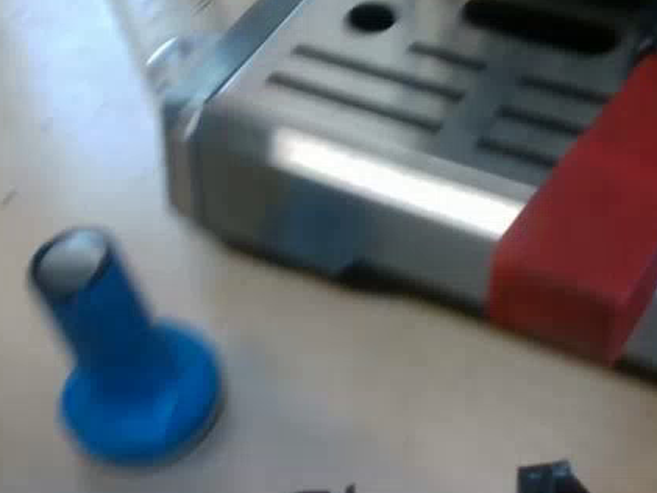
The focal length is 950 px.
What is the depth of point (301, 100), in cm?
31.6
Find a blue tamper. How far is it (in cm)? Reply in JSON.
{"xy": [122, 358], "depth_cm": 28.4}
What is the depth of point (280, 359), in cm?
32.7
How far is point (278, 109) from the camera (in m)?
0.315
